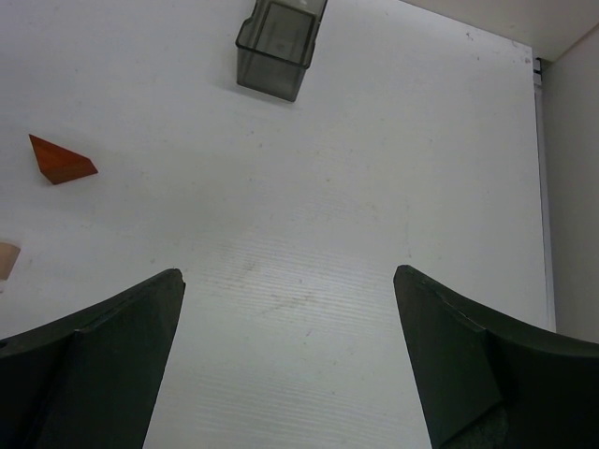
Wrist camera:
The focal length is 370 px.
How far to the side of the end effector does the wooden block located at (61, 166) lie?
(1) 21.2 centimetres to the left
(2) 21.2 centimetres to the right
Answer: 1
